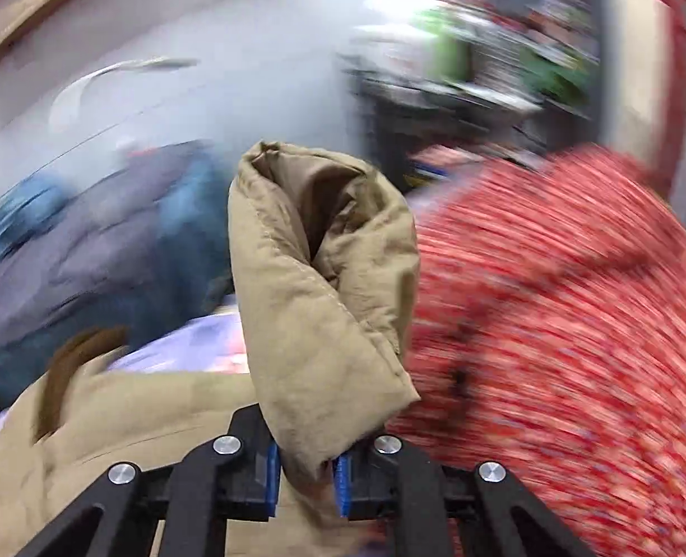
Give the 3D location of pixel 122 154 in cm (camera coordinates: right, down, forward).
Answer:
(-82.9, -48.6, 104.8)

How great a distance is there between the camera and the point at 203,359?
440 mm

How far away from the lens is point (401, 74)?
641 mm

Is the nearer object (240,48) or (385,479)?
(385,479)

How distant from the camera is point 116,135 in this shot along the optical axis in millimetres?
994

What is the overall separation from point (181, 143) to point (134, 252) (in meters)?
0.524

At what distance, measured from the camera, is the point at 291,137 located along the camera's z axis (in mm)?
1128

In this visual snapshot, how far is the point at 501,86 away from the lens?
59.1cm

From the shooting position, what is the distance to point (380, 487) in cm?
6.8

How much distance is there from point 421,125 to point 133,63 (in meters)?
0.981

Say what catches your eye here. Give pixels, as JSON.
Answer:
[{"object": "red floral quilt", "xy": [562, 330]}]

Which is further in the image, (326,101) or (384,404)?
(326,101)

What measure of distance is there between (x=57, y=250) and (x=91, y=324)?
1.132 ft

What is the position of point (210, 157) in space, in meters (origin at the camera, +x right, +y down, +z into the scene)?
(-0.402, -0.378, 0.955)

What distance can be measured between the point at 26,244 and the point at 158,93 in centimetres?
83.1

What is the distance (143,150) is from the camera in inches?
41.75

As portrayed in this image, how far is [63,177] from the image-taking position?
1041 mm

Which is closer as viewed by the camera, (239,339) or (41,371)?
(239,339)
